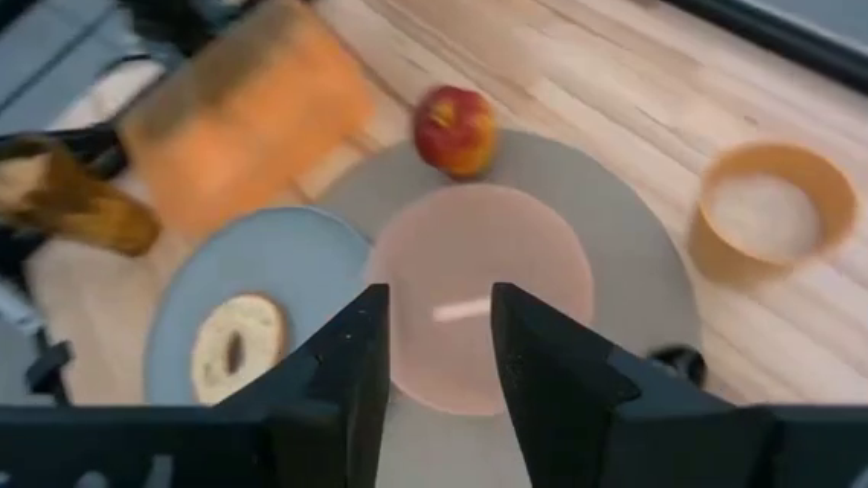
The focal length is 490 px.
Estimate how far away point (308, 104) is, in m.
0.57
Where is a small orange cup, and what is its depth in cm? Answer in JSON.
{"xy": [729, 264], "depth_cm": 31.9}
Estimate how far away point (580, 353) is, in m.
0.07
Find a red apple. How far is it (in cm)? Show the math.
Location: (455, 134)
Edge pixels: (414, 131), (495, 131)
Span in the image = 495 - 414 = 81 px
Actual span ≈ 6.9 cm
Depth = focal length × actual span / span in the image = 490 × 6.9 / 81 = 41.7 cm
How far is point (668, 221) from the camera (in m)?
0.40
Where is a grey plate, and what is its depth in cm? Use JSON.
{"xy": [289, 253], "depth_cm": 49.6}
